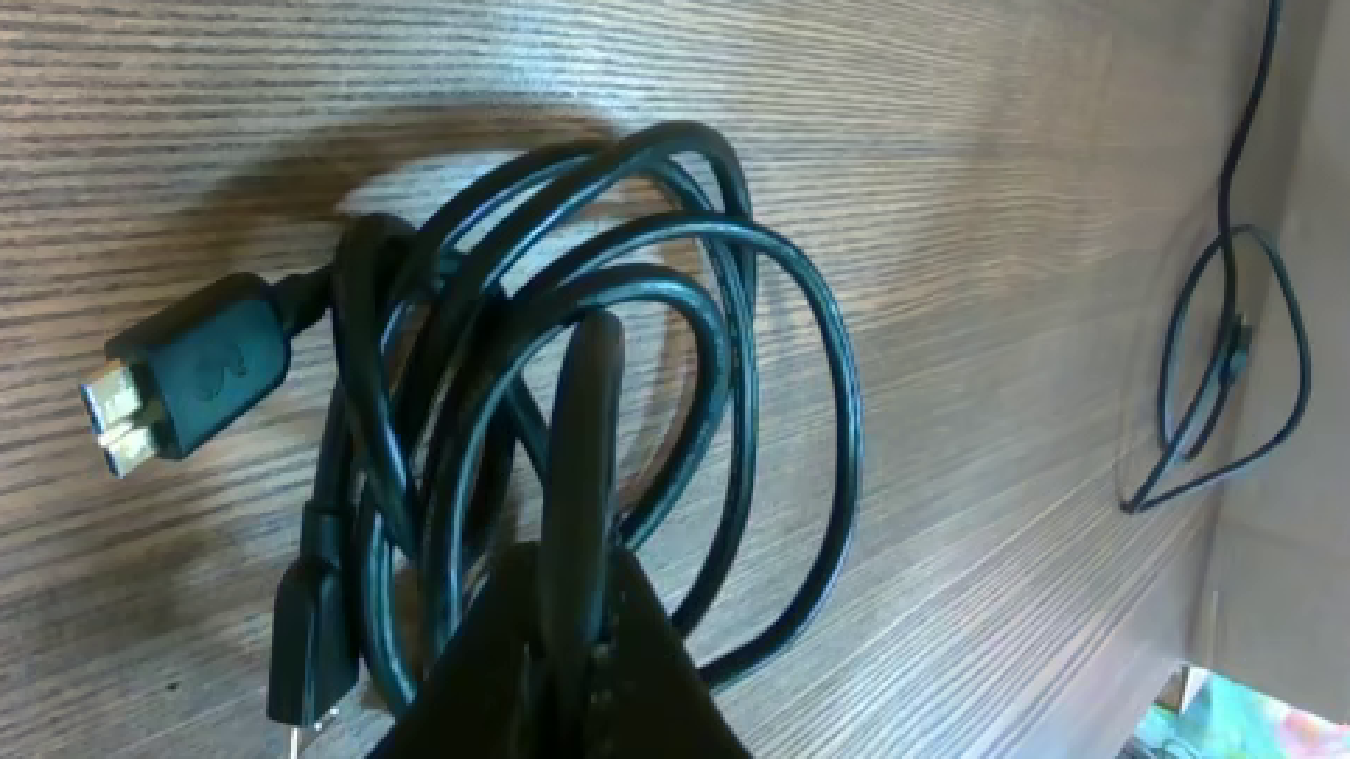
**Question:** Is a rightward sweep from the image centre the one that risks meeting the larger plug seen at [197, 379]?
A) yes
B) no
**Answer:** B

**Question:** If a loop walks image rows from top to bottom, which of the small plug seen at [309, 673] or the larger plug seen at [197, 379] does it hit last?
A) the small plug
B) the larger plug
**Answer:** A

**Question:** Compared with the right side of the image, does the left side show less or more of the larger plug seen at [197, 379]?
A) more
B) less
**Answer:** A

